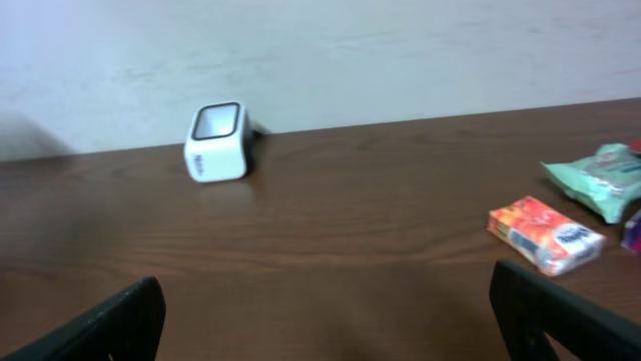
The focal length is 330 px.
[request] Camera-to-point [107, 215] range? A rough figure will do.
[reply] approximately 46 cm
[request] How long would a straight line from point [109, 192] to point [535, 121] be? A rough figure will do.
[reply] approximately 70 cm
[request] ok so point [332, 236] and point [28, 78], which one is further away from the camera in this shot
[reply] point [28, 78]
